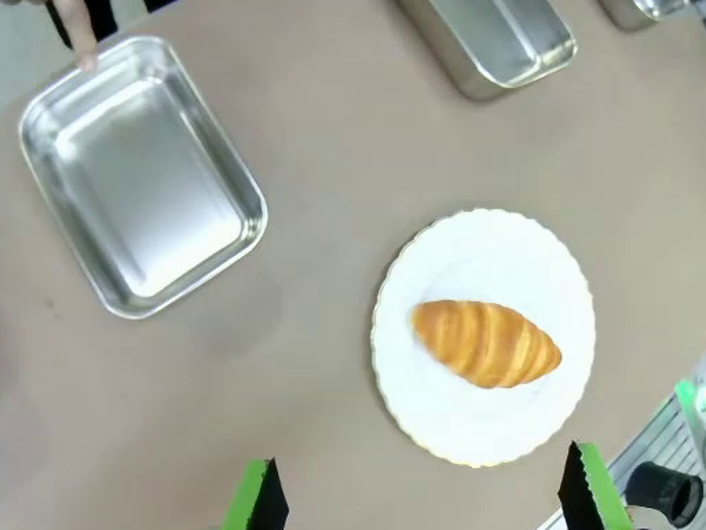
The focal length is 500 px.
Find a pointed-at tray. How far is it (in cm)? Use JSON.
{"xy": [143, 187], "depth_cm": 33.3}
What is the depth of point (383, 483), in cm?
41.3
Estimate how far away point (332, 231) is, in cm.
39.0
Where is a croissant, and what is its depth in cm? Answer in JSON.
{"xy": [487, 342], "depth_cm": 38.8}
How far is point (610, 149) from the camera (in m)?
0.475
